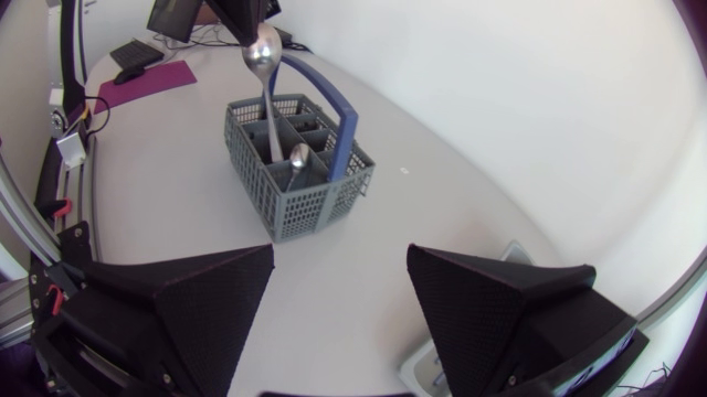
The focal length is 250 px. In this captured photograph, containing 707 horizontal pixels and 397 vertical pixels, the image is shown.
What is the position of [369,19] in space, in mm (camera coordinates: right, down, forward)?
(96, -613, 772)

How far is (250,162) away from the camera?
0.325 meters

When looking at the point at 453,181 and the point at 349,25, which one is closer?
the point at 453,181

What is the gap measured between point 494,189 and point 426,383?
572 millimetres

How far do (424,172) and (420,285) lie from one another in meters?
0.530

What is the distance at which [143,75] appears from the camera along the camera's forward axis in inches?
23.19

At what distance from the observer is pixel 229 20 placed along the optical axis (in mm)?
134

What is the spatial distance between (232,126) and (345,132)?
0.204 metres

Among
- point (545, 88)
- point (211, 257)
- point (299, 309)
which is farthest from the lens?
point (545, 88)

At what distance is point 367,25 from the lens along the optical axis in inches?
31.14

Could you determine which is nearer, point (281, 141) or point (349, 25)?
point (281, 141)

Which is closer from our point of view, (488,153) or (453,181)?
(453,181)

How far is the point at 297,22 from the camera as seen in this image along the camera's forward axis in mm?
1041

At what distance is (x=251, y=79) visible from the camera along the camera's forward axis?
27.56 inches

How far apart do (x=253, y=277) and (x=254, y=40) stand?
145mm

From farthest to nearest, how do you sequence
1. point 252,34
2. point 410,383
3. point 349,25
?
point 349,25
point 410,383
point 252,34

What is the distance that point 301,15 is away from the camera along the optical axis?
100.8 centimetres

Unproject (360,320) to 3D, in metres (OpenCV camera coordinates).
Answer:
(0.023, 0.182, 0.305)

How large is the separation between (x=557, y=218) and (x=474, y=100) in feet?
1.434

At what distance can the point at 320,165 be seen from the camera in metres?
0.325

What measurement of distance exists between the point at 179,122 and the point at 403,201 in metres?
0.530

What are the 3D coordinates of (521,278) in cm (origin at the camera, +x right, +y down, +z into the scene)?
(4.4, 2.3, 4.7)

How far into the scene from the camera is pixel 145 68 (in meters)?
0.626
